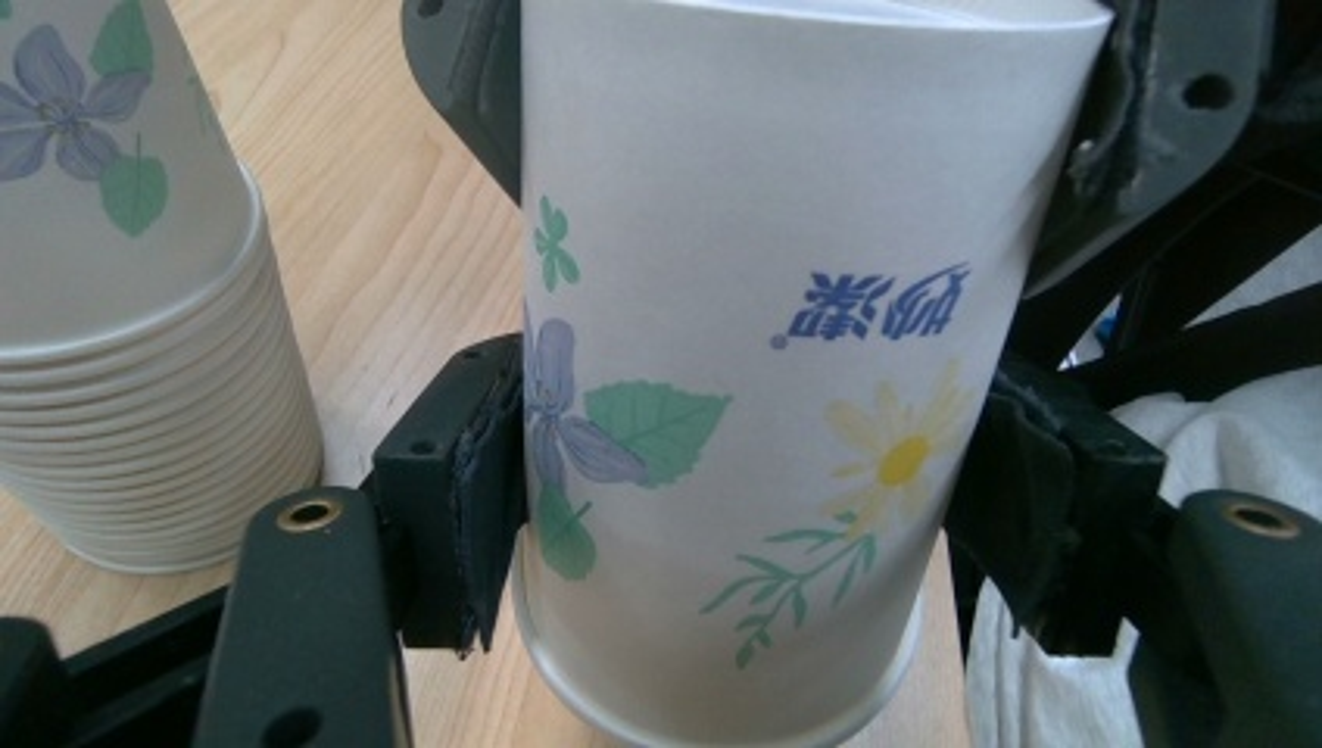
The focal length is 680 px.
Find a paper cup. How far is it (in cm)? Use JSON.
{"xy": [790, 154], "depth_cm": 5.3}
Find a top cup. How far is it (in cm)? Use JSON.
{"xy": [126, 210], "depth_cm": 11.3}
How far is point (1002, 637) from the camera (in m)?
0.24
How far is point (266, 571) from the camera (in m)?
0.06
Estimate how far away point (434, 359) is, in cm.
25.0
